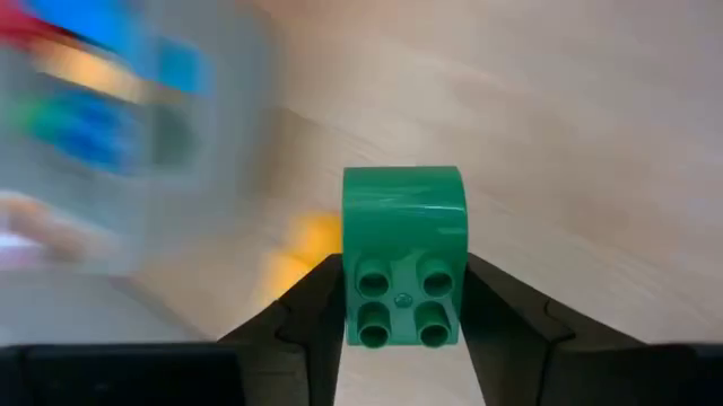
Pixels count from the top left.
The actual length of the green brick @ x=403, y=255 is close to 4.8cm.
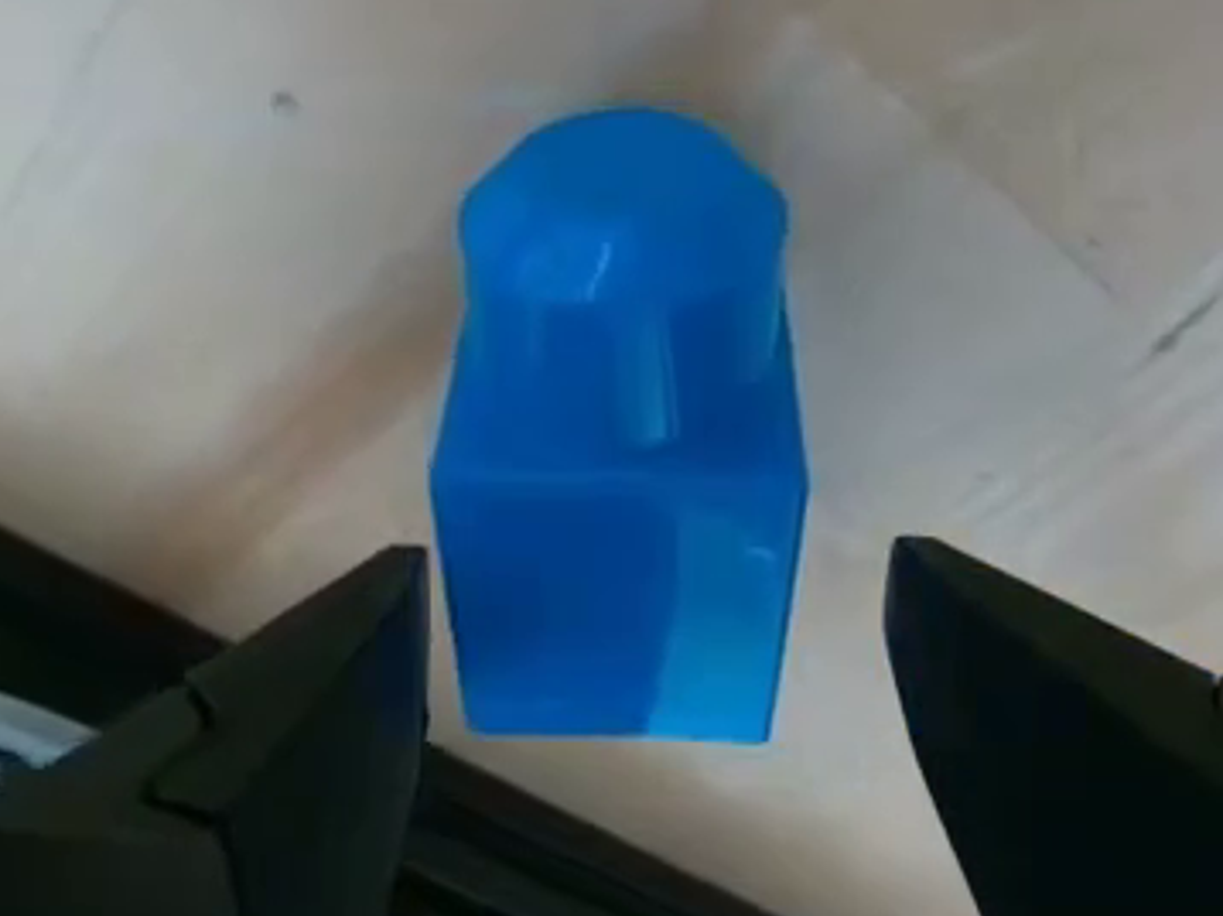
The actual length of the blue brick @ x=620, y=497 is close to 5.9cm.
